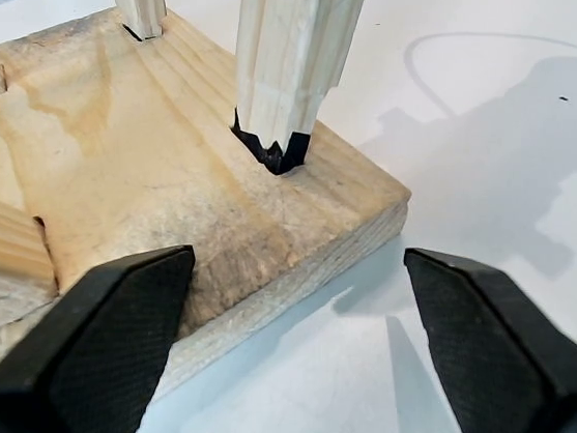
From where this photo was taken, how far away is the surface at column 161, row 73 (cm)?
18.0cm.
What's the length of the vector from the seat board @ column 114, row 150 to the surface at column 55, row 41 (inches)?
5.0in.
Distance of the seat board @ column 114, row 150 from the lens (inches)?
5.1in.
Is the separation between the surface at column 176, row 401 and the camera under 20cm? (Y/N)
Y.
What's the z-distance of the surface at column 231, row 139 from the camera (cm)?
14.2cm.
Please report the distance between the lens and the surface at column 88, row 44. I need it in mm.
194mm.
